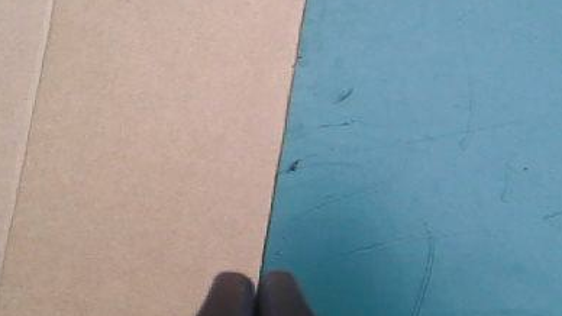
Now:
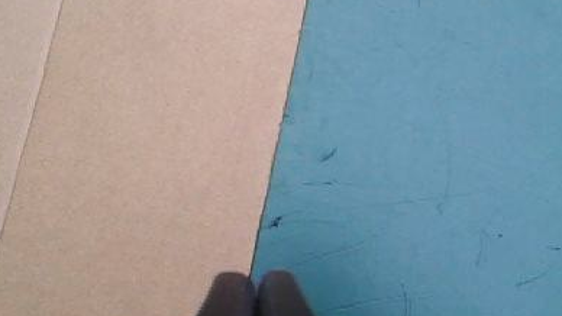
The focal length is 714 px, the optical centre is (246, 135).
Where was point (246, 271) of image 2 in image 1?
[266, 217]
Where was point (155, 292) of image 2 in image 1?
[175, 241]
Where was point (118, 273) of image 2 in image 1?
[136, 224]
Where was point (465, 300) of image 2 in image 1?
[491, 236]
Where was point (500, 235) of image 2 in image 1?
[526, 168]
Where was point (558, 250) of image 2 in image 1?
out of view
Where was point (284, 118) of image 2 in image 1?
[297, 59]
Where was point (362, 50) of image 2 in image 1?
out of view
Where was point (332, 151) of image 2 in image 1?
[348, 91]
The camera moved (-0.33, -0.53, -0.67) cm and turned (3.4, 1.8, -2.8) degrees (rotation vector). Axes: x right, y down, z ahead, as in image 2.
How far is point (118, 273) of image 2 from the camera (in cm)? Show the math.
In image 1: (136, 224)
Lens distortion: small
With the camera's turn undone = (136, 224) rotated by (-3.4, -1.8, 2.8) degrees = (106, 262)
Shift in x = 106 - 118 = -12 px
Pixels from centre = 106 - 246 = -140 px
Depth = (focal length * move right - pixels from centre * move ahead) / shift = (714 * (-0.33) - (-140) * (-0.67)) / (-12) = (-235.62 - 93.8) / (-12) = -329.42 / (-12) = 27.5 cm
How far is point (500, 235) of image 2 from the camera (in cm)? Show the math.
In image 1: (526, 168)
Lens distortion: small
With the camera's turn undone = (526, 168) rotated by (-3.4, -1.8, 2.8) degrees = (499, 223)
Shift in y = 223 - 235 = -12 px
Pixels from centre = 223 - 135 = 88 px
Depth = (focal length * move down - pixels from centre * move ahead) / shift = (714 * (-0.53) - 88 * (-0.67)) / (-12) = (-378.42 - (-58.96)) / (-12) = -319.46 / (-12) = 26.6 cm
